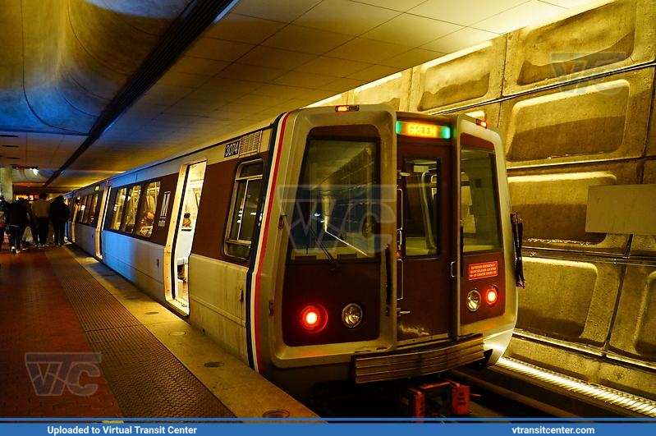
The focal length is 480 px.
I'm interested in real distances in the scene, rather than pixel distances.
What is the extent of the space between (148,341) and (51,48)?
32.0 feet

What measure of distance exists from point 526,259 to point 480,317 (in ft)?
6.98

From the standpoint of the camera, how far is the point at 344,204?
154 inches

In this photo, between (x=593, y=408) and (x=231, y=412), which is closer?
(x=231, y=412)

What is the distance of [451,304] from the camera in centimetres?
425

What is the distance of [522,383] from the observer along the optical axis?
16.6 ft

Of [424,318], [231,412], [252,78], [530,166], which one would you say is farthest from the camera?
[252,78]

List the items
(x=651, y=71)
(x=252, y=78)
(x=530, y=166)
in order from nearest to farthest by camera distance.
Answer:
(x=651, y=71) → (x=530, y=166) → (x=252, y=78)

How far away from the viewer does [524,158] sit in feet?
21.1

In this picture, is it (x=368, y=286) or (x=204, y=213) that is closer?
(x=368, y=286)

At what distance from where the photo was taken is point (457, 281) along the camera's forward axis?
4.22m

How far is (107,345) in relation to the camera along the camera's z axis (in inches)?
206

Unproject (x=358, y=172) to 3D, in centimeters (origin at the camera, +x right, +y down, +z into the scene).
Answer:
(25, -37, 394)

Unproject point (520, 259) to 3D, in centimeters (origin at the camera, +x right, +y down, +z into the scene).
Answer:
(191, 41, 479)

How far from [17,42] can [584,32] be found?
11722 millimetres

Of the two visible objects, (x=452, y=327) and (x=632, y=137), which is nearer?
(x=452, y=327)

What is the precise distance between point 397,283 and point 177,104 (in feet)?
30.6

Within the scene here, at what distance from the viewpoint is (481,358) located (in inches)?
170

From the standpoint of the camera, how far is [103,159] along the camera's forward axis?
23.4 meters

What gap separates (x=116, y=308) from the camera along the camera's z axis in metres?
7.15

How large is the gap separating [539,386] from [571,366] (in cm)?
95

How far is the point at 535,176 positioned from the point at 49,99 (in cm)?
1313

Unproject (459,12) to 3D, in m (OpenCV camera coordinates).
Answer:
(1.64, -2.56, 6.04)
